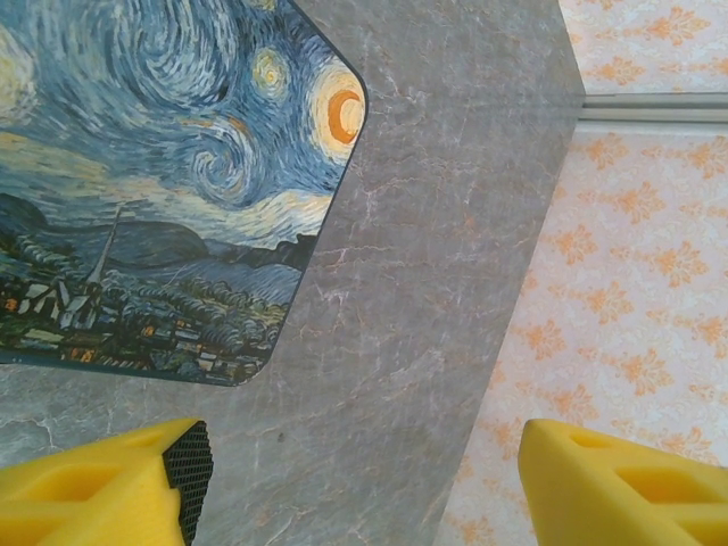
How much farther the spot at (651,257) is than the spot at (68,284) from the camera: 45.5 cm.
How much farther the spot at (678,317) is than the spot at (101,241) from the camera: 42.0 cm.
How much farther the spot at (281,290) is than the spot at (114,48) from the camera: 6.2 cm.
The spot at (700,341) appears at a camera distance of 52.0 cm.
In the real scene, the spot at (678,317) and the spot at (700,341) are separated by 3.4 cm, point to point.
A string stretched from the spot at (101,241) to the spot at (281,290) would measure 6.7 cm.
